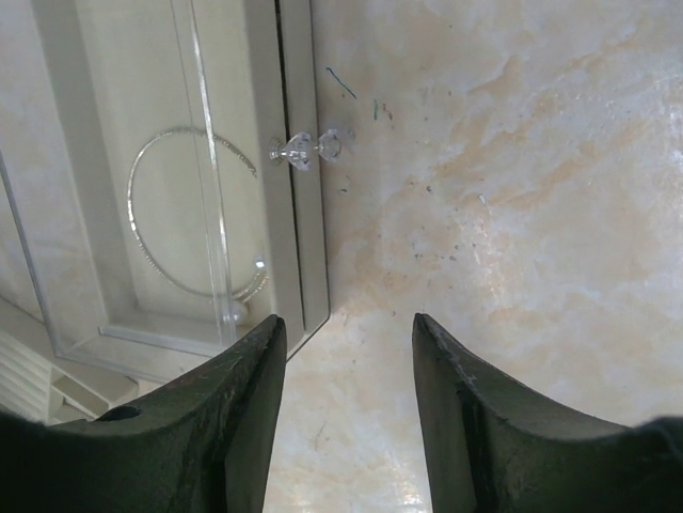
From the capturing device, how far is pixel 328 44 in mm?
261

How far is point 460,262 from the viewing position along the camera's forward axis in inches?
10.60

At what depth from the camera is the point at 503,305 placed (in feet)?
0.876

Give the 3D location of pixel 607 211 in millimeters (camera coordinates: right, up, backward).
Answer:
(136, 23, -229)

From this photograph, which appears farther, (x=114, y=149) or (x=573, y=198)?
(x=114, y=149)

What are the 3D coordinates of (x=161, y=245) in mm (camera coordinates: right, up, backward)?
(-115, 7, -301)

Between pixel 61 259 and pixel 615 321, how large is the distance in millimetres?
317

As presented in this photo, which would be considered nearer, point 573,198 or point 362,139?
point 573,198

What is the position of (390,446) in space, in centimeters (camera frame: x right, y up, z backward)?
(3.6, -13.8, -33.4)

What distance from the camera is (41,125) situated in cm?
26.4

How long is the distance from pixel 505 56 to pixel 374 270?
14.2 centimetres

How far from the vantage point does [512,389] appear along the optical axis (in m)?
0.087

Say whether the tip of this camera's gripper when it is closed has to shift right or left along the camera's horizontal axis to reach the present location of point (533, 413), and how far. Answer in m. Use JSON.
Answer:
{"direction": "right", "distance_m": 0.028}

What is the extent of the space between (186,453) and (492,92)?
0.227 metres

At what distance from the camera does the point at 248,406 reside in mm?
94

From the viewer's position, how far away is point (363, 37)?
252mm

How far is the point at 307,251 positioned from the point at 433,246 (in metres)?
0.076

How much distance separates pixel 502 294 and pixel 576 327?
0.045 m

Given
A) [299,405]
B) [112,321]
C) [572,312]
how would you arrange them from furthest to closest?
[299,405] → [112,321] → [572,312]

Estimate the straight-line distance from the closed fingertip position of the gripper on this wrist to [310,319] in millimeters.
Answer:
143

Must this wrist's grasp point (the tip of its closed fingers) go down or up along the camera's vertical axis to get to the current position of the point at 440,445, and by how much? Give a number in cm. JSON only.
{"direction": "down", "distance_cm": 2.0}

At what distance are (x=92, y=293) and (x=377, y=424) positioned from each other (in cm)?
21.1

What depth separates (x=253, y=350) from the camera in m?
0.109

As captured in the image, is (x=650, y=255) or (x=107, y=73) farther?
(x=107, y=73)

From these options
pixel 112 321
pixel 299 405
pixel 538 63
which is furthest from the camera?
pixel 299 405

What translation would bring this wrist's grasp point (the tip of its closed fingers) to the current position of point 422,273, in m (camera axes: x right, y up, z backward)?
(0.047, 0.011, -0.132)

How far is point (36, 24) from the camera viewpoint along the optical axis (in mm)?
262
